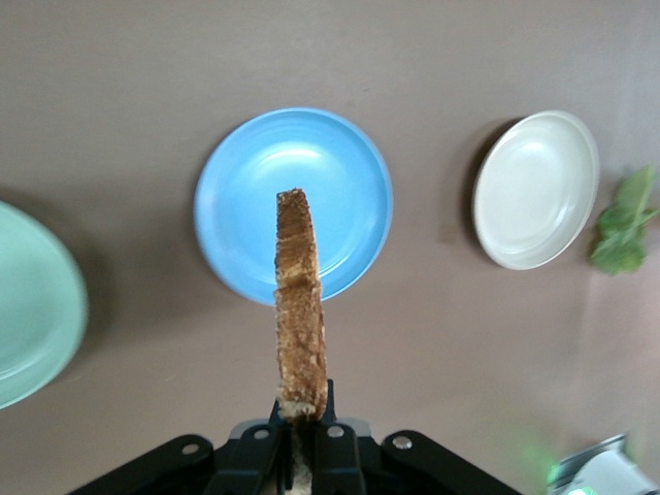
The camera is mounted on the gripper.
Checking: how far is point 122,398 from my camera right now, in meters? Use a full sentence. In camera coordinates, point 122,398 has a depth of 0.405 meters.
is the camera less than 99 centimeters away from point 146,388 Yes.
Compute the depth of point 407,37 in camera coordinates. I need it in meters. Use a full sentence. Seen from the camera, point 407,37 lies at a depth of 0.411 meters.
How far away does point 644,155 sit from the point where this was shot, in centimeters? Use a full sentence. The z-distance from the camera to point 644,155 is 59.1 centimeters.
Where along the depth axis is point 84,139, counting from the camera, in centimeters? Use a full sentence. In this image, the depth of point 84,139 is roughly 33.4 centimeters.
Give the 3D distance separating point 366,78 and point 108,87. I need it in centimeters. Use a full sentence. Point 108,87 lies at a distance from point 366,78 of about 23.8 centimeters.
